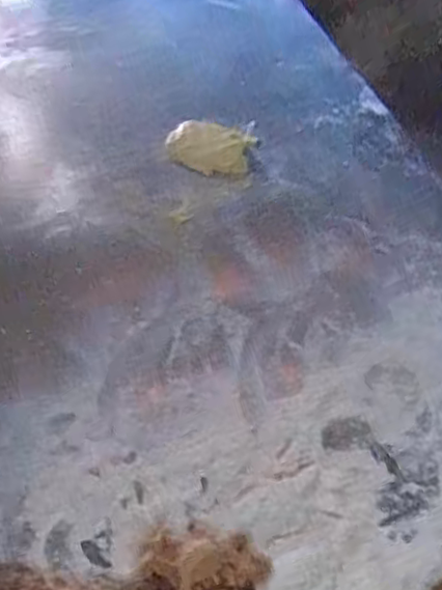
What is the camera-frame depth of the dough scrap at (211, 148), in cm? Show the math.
Edges: (164, 140), (249, 166)
True span across the view: about 10.8 cm
Span in pixels = sqrt((249 - 164)^2 + (166 - 140)^2) = 89 px
Focal length: about 680 px
Distance = focal length * true span / span in pixels = 680 * 10.8 / 89 = 82.5 cm
